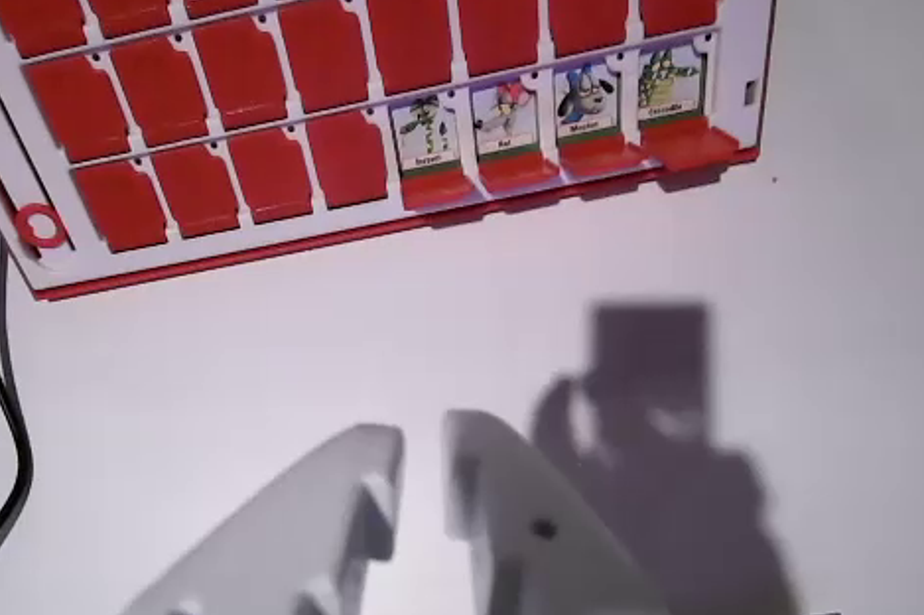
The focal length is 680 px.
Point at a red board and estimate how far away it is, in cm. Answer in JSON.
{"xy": [322, 50], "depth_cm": 24.7}
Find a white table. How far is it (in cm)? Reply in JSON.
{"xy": [834, 306], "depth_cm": 26.9}
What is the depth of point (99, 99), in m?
0.253
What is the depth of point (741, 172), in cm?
28.3
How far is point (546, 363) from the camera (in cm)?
27.8
